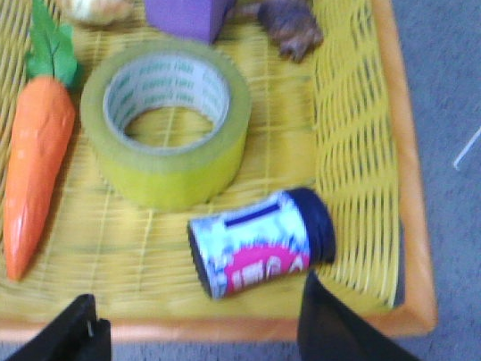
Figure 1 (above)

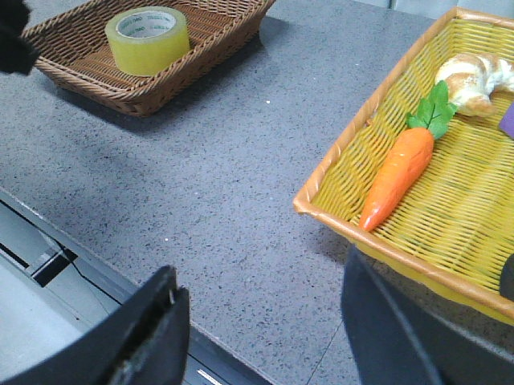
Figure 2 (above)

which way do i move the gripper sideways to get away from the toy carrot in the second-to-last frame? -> right
